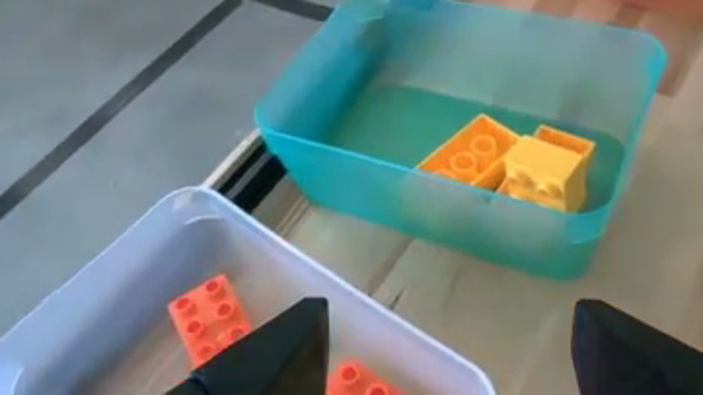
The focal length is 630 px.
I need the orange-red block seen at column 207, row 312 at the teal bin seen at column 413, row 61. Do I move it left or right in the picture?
Right.
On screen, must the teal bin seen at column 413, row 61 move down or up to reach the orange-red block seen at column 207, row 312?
Down.
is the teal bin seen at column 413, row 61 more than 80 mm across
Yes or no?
Yes.
